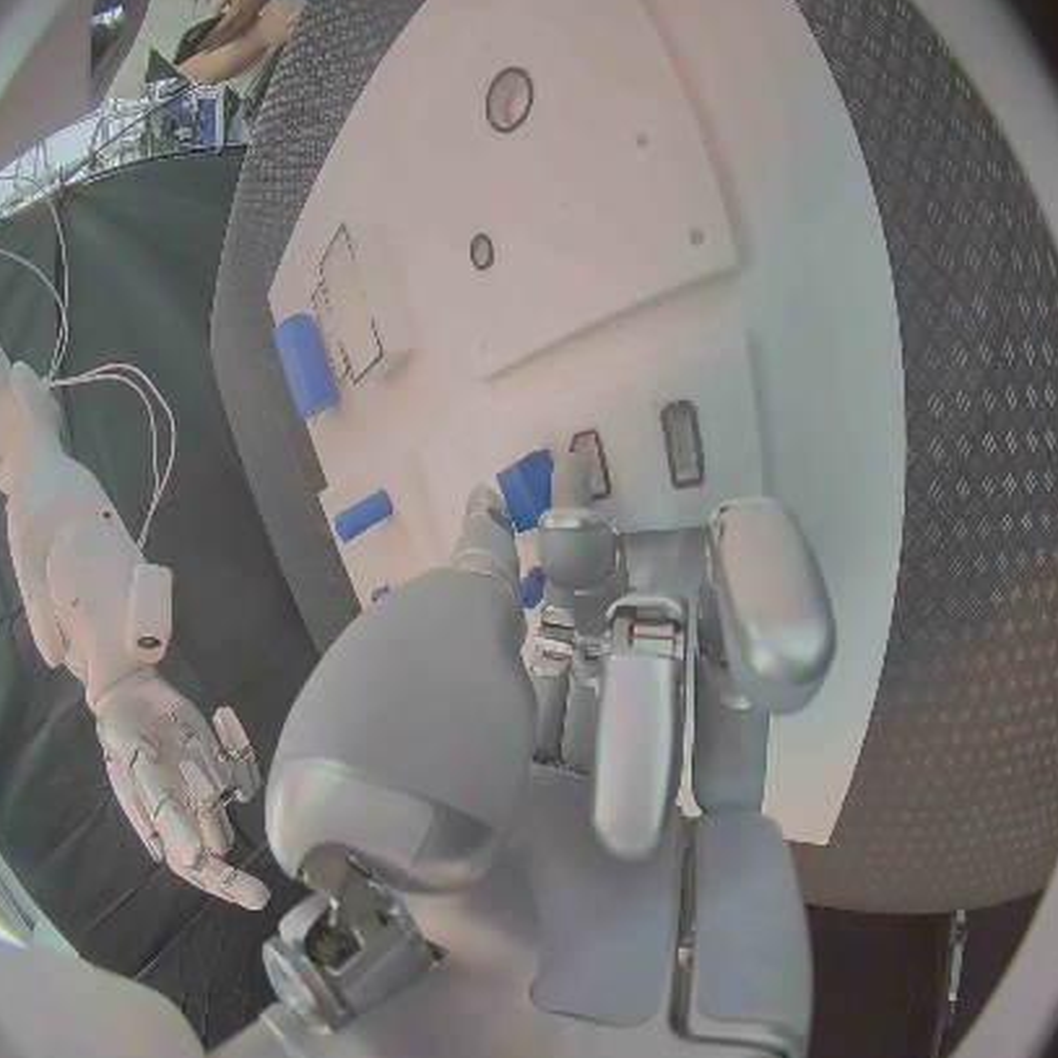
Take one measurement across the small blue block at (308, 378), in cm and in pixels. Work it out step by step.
Physical span ≈ 6.3 cm
Endpoints: (290, 319), (320, 413)
Span in pixels = √((320 − 290)² + (413 − 319)²) = 99 px
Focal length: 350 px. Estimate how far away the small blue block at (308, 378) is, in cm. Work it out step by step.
Distance from the camera = focal length × physical span / span in pixels = 350 × 6.3 / 99 = 22.3 cm
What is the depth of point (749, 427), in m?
0.091
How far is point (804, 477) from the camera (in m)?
0.087
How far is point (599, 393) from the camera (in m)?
0.121
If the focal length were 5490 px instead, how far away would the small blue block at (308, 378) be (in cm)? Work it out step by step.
Distance from the camera = focal length × physical span / span in pixels = 5490 × 6.3 / 99 = 349.4 cm
